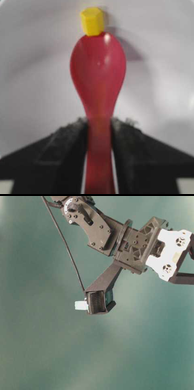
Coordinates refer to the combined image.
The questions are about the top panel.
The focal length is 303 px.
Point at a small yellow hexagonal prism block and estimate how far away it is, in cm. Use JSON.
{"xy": [92, 21], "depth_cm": 18.9}
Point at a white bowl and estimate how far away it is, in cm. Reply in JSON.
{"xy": [176, 88], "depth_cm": 21.0}
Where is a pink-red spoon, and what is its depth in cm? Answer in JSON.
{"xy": [98, 83], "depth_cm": 17.6}
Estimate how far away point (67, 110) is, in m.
0.23
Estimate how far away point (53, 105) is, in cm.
22.8
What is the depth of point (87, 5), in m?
0.20
